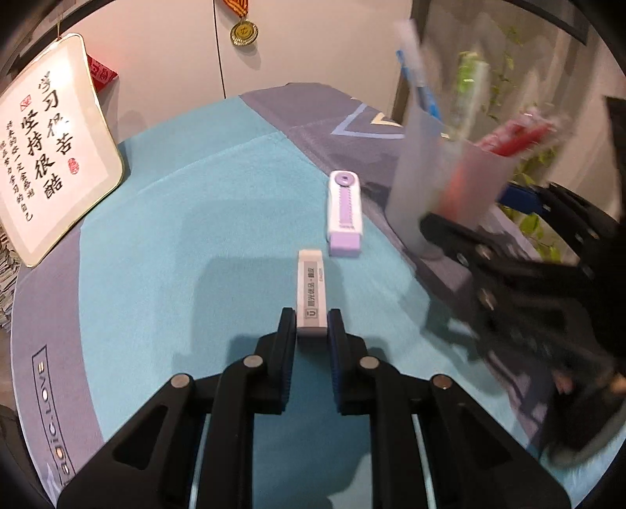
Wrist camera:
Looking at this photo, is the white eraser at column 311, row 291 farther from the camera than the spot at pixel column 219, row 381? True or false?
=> true
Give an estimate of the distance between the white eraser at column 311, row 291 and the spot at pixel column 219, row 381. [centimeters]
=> Roughly 7.4 centimeters.
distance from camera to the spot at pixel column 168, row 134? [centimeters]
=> Around 25.7 centimeters.
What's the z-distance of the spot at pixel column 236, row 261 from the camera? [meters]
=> It's roughly 0.154 meters from the lens.
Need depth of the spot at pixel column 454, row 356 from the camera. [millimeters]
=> Depth: 121 millimeters.
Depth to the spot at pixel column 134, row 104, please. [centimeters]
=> 33.6 centimeters.
